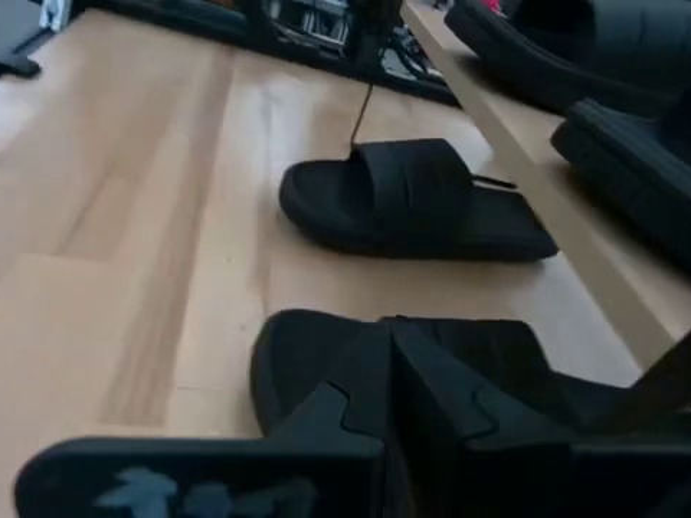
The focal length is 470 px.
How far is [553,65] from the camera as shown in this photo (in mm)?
218

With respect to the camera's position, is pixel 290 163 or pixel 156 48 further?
pixel 156 48

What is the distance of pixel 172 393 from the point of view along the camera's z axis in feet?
0.699

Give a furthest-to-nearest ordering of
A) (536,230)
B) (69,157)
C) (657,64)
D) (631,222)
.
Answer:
(536,230) > (69,157) > (657,64) > (631,222)

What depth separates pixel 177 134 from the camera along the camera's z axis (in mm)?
387

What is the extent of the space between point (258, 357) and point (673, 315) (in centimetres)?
15.7

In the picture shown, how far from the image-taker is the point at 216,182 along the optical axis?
35.3 cm

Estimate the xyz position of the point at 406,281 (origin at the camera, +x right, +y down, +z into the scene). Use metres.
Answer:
(0.043, 0.016, 0.330)

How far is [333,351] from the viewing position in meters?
0.223

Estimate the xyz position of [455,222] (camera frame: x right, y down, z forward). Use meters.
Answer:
(0.082, -0.027, 0.348)

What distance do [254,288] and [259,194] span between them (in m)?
0.103

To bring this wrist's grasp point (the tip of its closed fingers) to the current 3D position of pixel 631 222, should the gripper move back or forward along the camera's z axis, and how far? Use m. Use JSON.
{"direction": "forward", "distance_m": 0.045}

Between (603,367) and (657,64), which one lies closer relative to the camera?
(657,64)

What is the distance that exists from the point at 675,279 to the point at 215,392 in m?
0.189

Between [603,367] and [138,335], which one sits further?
[603,367]

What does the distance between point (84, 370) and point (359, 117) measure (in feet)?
1.361

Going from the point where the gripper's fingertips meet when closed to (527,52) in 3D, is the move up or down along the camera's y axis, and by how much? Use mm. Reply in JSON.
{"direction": "up", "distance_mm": 115}

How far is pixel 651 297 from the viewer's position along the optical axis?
0.126 m

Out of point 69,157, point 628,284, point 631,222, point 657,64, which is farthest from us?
point 69,157

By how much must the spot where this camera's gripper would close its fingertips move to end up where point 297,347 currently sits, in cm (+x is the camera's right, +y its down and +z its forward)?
(-3.2, 2.3, 11.1)

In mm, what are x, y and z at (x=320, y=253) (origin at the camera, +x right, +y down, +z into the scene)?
(-18, -4, 325)

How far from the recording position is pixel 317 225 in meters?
0.325

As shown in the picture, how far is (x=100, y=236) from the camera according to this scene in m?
0.273

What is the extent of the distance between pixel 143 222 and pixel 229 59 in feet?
1.093

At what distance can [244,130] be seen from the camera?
16.81 inches

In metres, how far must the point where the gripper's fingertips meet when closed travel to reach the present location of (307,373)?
0.110
